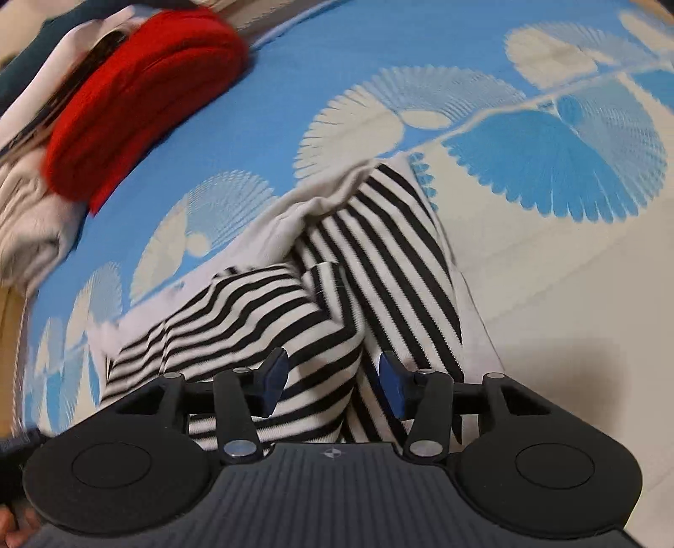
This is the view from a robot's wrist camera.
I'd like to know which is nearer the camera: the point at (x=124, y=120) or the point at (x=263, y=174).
point at (x=263, y=174)
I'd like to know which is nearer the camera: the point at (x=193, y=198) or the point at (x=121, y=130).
point at (x=193, y=198)
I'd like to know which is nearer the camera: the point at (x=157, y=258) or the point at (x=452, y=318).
point at (x=452, y=318)
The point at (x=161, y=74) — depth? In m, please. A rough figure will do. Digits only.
0.46
